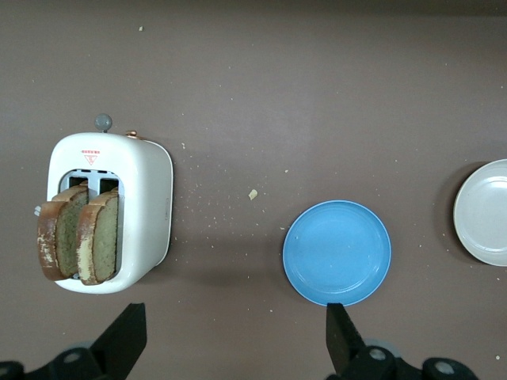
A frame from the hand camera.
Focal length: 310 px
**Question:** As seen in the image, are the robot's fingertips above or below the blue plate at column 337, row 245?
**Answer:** below

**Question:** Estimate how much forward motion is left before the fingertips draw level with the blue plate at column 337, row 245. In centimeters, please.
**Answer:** 40.3

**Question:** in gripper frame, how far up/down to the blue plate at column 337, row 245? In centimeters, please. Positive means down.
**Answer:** 7.1

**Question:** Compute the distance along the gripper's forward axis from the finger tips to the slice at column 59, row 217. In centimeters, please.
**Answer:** 18.3

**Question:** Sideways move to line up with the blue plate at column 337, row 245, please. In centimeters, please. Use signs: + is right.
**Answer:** 16.0

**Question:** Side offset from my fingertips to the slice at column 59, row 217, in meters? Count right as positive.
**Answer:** -0.214

